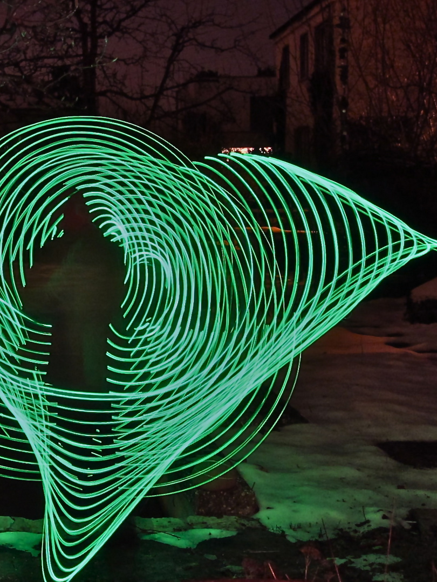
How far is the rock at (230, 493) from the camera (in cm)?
505.9
